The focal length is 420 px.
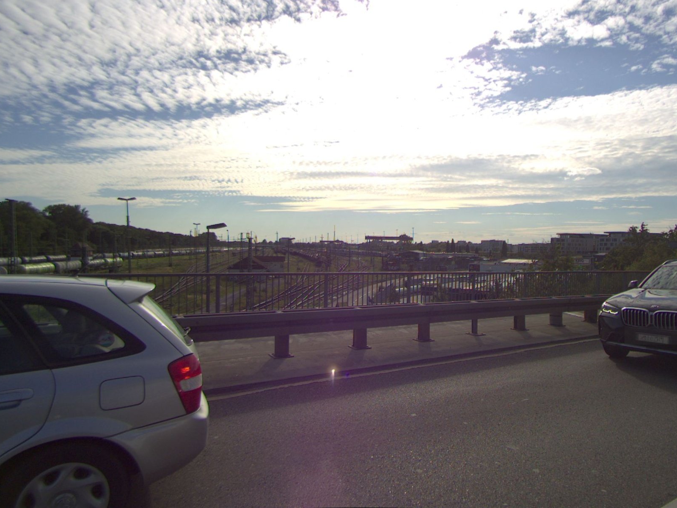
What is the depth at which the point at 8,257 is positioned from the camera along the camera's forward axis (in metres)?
50.5

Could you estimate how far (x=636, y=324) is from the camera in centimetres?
586

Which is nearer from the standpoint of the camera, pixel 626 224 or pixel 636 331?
pixel 636 331

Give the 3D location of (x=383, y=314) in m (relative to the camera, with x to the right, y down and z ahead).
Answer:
(0.73, 0.93, 6.64)

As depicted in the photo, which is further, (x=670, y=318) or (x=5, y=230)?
(x=5, y=230)

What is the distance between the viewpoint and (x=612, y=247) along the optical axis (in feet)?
168

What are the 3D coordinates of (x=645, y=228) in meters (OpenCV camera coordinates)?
(38.66, -3.07, 50.32)

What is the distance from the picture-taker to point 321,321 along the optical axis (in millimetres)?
6047

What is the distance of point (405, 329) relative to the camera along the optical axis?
800cm

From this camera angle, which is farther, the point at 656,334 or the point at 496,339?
the point at 496,339

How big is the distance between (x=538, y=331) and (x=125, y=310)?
7.96 metres

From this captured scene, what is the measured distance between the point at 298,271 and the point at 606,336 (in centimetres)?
584

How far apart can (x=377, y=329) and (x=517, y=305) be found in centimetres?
295

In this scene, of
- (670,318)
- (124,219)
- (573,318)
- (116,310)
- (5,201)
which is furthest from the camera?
(5,201)

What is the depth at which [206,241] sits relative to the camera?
59.5 feet

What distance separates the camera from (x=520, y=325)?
854cm

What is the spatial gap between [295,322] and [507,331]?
4527 mm

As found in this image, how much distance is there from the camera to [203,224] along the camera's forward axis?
18.0 m

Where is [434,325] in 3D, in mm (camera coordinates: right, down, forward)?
(1999, 1428, 8523)

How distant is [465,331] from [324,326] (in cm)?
325

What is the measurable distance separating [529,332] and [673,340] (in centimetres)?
279

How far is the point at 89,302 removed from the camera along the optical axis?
7.93 ft

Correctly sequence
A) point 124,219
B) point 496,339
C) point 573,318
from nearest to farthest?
point 496,339 < point 573,318 < point 124,219
